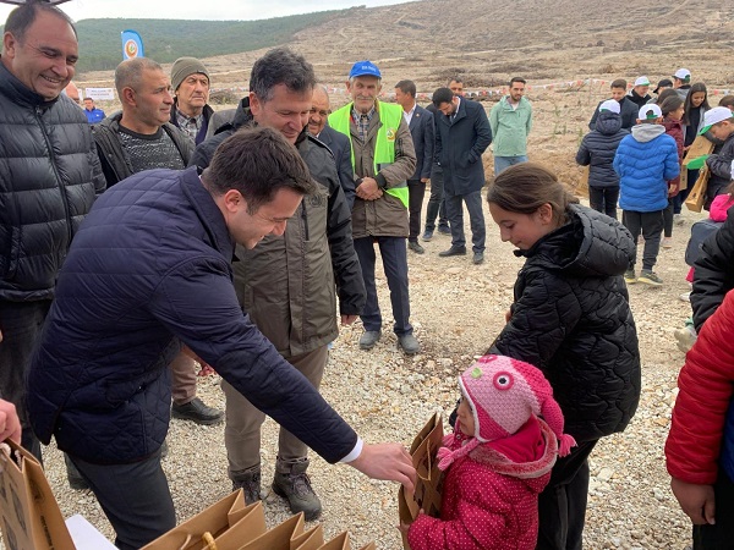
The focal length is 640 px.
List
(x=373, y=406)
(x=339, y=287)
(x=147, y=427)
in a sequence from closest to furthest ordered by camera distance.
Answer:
(x=147, y=427) → (x=339, y=287) → (x=373, y=406)

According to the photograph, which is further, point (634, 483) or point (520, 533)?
point (634, 483)

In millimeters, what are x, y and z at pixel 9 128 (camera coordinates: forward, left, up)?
(2691, 1508, 616)

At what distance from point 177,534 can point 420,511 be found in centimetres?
75

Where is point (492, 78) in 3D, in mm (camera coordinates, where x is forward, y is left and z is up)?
(29250, -5741, 8990)

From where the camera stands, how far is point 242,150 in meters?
1.83

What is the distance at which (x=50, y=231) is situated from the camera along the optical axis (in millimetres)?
2812

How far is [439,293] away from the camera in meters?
6.33

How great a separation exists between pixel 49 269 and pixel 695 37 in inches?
1856

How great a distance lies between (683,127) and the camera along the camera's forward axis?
8.44 meters

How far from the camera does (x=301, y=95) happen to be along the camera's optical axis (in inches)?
106

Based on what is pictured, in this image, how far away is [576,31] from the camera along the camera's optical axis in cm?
5475

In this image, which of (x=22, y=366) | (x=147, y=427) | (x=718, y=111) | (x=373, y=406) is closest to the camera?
(x=147, y=427)

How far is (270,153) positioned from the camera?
1.82 metres

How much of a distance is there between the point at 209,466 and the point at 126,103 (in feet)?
7.14

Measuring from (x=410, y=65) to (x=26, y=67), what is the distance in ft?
128

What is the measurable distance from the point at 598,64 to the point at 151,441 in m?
34.7

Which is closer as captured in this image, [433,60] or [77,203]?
[77,203]

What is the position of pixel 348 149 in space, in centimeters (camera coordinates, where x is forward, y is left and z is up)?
(385, 11, 75)

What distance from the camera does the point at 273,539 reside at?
167cm

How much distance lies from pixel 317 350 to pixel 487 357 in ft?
4.18

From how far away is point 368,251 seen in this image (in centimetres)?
502

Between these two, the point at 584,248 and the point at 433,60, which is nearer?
the point at 584,248
